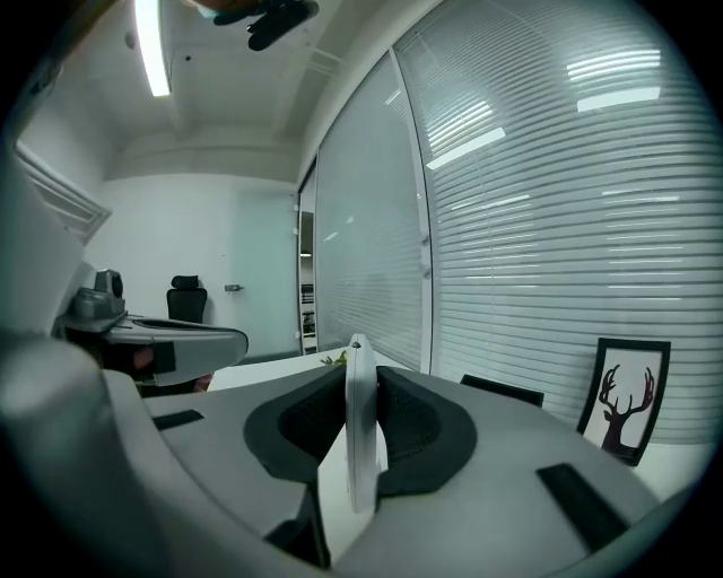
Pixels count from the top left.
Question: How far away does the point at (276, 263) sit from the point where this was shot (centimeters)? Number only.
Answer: 205.9

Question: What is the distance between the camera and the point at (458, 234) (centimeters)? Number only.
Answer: 41.1

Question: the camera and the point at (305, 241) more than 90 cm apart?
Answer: Yes.

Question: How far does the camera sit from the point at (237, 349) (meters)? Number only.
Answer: 0.120

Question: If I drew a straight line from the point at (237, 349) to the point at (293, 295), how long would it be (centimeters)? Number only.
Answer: 222.9

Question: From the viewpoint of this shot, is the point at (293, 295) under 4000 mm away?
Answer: Yes.

